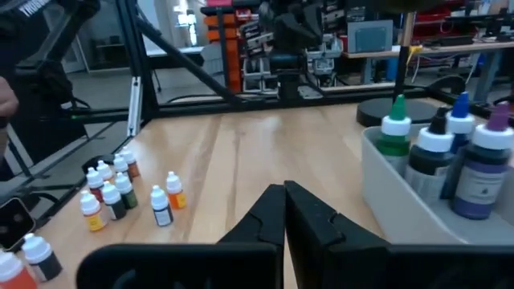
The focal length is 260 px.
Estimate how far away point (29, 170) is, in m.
2.194
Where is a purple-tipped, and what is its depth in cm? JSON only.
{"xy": [499, 120], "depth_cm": 23.0}
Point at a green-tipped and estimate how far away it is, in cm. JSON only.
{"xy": [397, 116], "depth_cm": 27.1}
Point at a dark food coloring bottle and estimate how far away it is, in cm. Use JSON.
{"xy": [487, 153], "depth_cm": 23.9}
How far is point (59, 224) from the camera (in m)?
0.312
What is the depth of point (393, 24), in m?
2.042
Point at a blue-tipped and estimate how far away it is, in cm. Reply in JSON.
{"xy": [461, 105], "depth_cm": 26.2}
